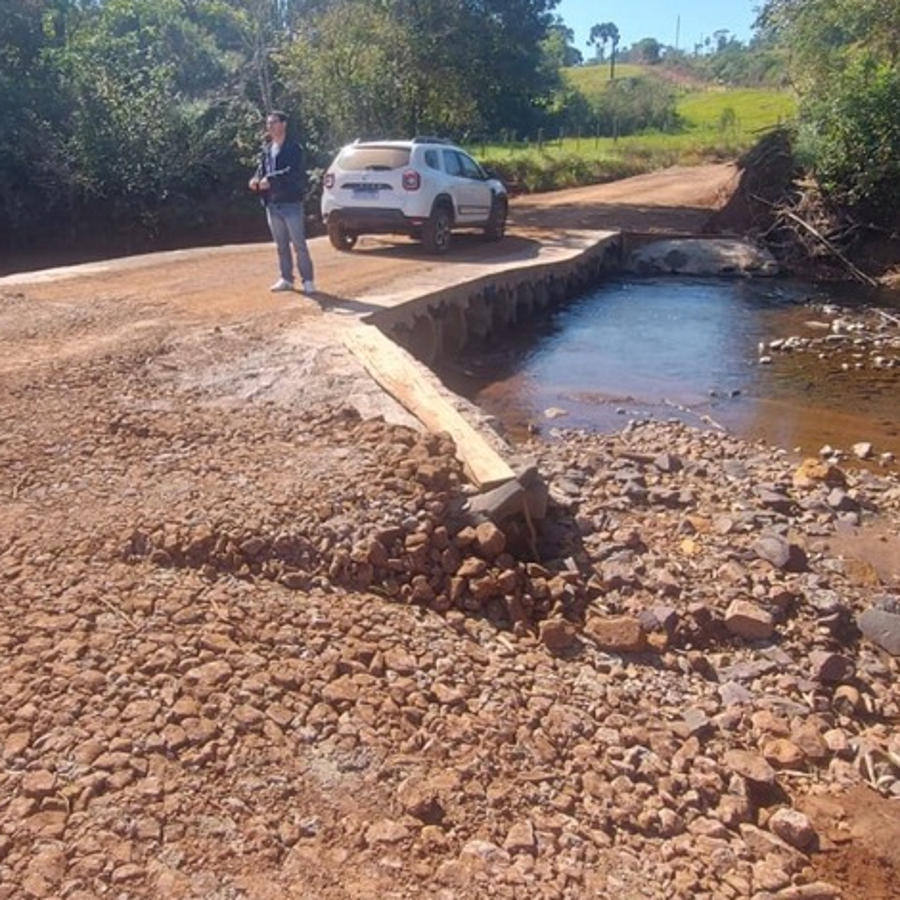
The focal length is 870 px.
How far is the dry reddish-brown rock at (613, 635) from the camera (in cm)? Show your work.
Edge pixels: (586, 633), (647, 631)
True size ≈ 27.7 cm
Size in pixels = √((647 - 586)² + (633 - 631)²) = 61 px
Distance = focal length · true size / size in pixels = 870 · 27.7 / 61 = 395.1 cm
